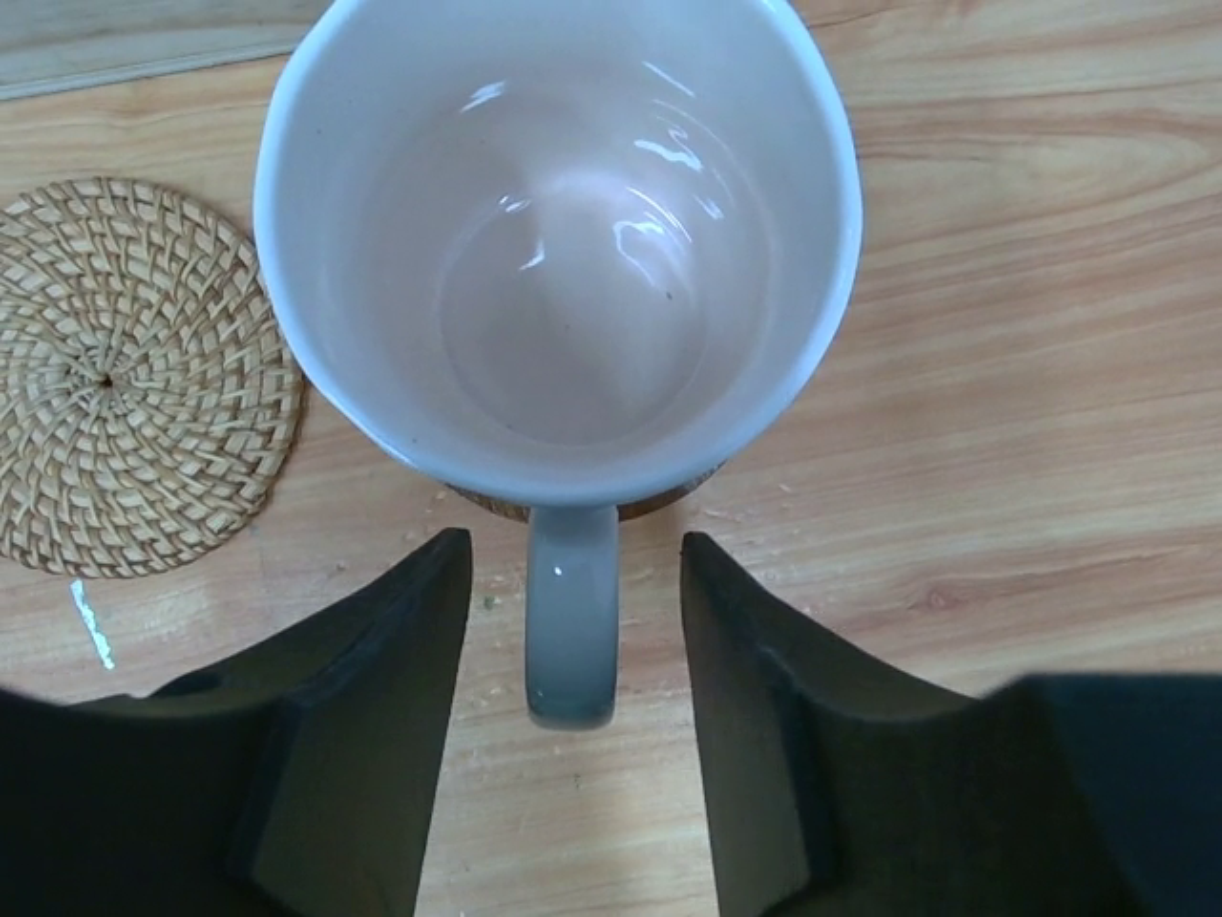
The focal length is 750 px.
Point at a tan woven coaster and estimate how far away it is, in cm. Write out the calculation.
Location: (149, 381)
Edges: (150, 186), (150, 572)
Span in the image = 572 - 186 = 386 px
True span ~ 10.3 cm
Depth = focal length * true span / span in the image = 750 * 10.3 / 386 = 20.0 cm
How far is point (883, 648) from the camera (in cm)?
20.2
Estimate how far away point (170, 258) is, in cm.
19.5
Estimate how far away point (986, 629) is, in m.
0.20
